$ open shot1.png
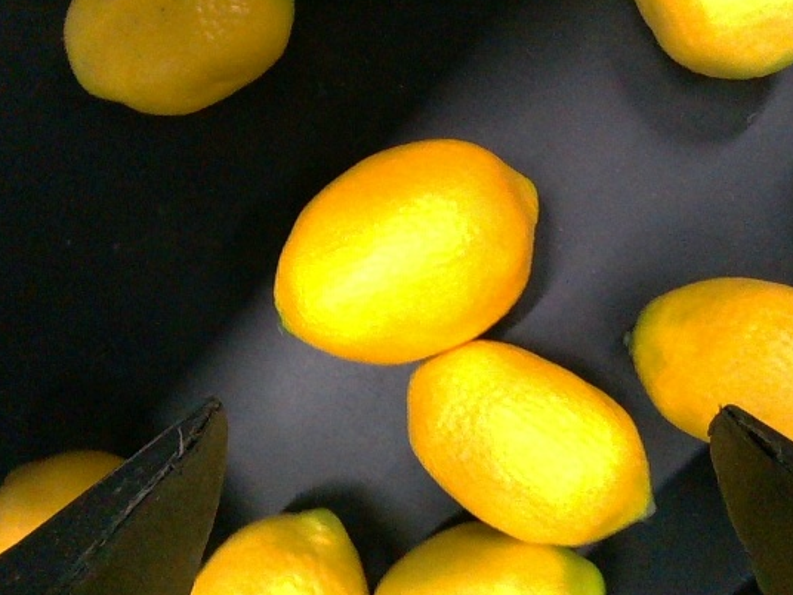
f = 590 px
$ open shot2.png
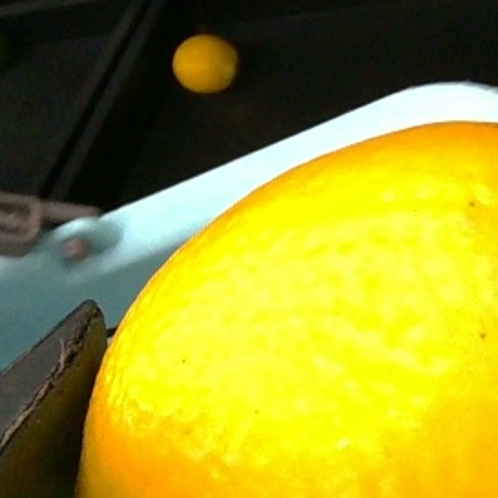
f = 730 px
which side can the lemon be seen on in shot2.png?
right
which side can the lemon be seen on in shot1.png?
left
